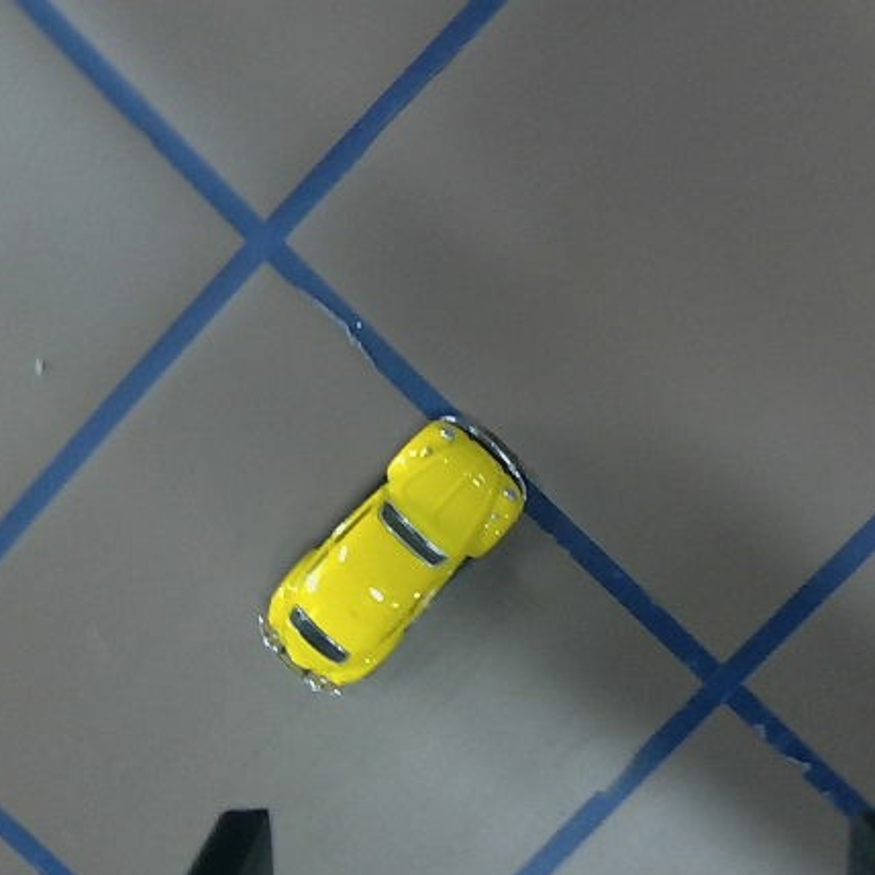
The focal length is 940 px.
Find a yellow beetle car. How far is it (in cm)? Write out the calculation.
Pixel: (341, 610)
Edges: (287, 663), (500, 443)
Size in pixels = sqrt((500 - 287)**2 + (663 - 443)**2) = 306 px
Real size ~ 10.5 cm
Distance from the camera = focal length * real size / size in pixels = 940 * 10.5 / 306 = 32.3 cm
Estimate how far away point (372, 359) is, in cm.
31.8
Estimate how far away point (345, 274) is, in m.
0.315
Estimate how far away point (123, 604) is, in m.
0.332
